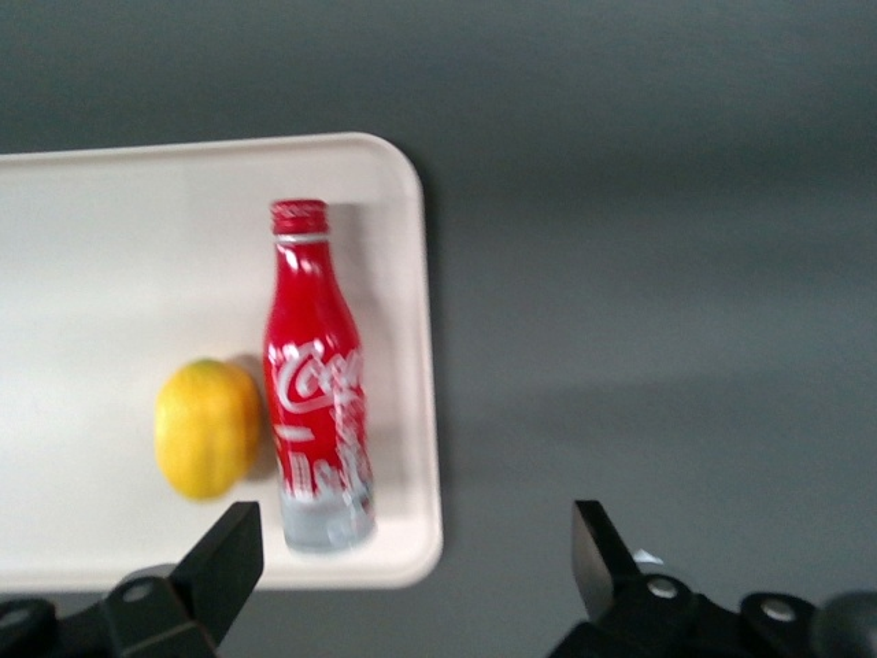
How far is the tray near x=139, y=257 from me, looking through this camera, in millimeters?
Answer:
around 306mm
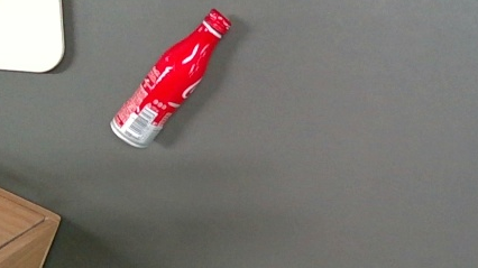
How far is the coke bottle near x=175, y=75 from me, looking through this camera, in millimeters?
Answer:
around 489mm
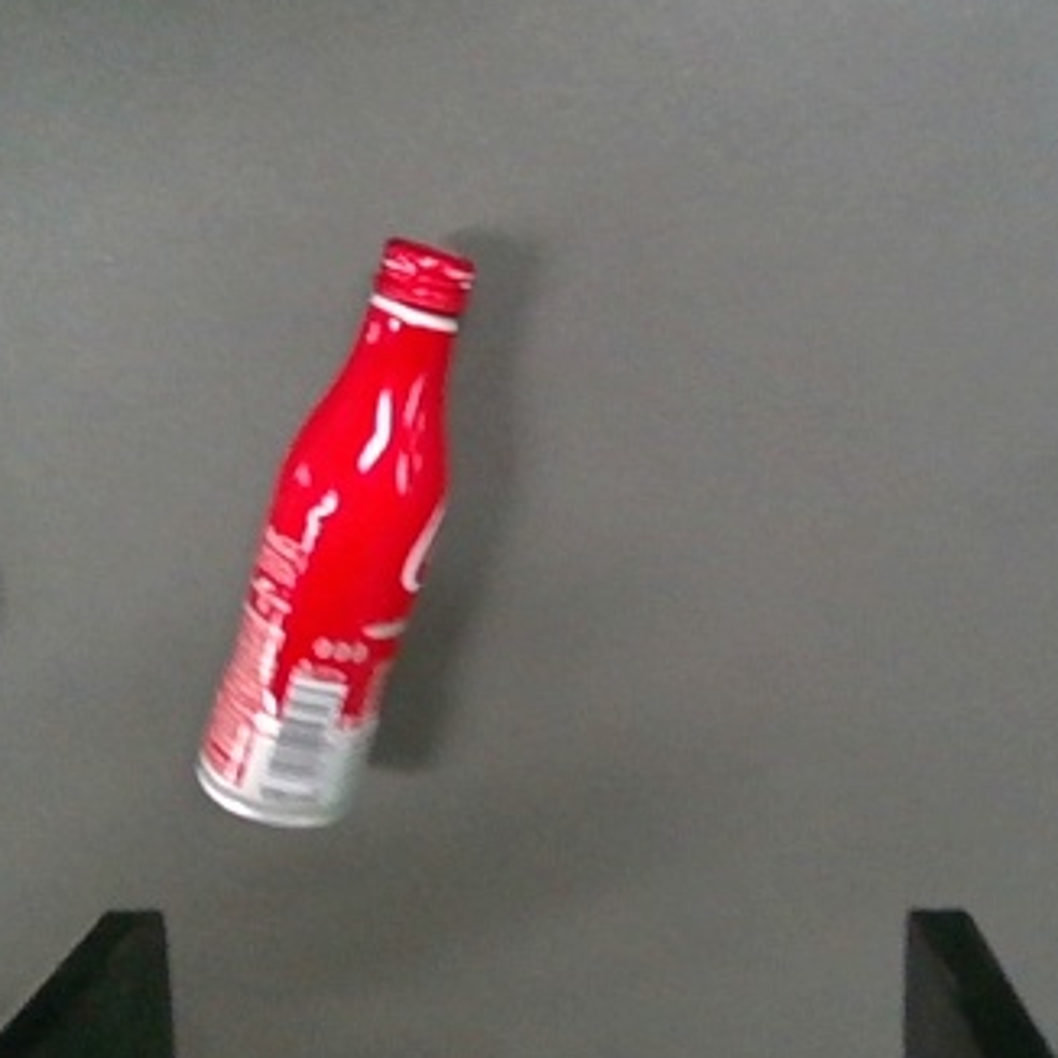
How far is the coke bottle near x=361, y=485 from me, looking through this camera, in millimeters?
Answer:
around 367mm
